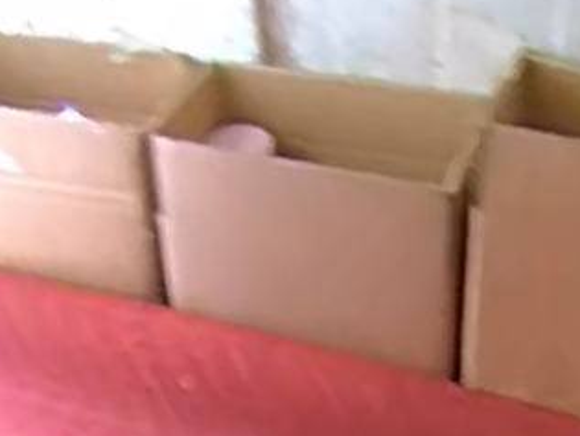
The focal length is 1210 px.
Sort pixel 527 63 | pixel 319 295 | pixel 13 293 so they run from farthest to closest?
pixel 13 293, pixel 319 295, pixel 527 63

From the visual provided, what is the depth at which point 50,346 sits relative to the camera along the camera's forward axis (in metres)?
1.136

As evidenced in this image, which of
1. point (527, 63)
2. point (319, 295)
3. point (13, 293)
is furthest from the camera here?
point (13, 293)

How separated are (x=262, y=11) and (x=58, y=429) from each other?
411mm

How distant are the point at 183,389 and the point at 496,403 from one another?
0.889ft

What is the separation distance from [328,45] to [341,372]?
1.010ft

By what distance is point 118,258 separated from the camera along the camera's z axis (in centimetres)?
118.1

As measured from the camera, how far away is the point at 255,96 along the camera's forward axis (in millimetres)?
1139

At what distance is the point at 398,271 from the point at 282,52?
0.249 meters

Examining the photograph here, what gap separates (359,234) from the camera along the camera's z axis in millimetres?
1001

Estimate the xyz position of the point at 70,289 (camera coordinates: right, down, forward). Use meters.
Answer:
(-0.212, 0.069, 1.193)

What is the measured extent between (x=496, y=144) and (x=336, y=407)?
284 mm

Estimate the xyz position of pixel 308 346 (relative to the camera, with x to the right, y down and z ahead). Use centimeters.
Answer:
(1.6, 11.3, 107.6)

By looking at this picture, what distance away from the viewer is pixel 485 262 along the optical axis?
0.981 metres

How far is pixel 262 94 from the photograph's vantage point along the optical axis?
3.728ft

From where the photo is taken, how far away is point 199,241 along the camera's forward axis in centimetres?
106.7

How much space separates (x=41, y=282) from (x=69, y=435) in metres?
0.191

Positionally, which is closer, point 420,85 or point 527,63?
point 527,63

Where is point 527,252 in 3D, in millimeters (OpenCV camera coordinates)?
(190, 28, 964)

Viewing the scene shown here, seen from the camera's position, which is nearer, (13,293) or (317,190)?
(317,190)

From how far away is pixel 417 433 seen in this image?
1.030 meters

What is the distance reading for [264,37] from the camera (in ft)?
3.632
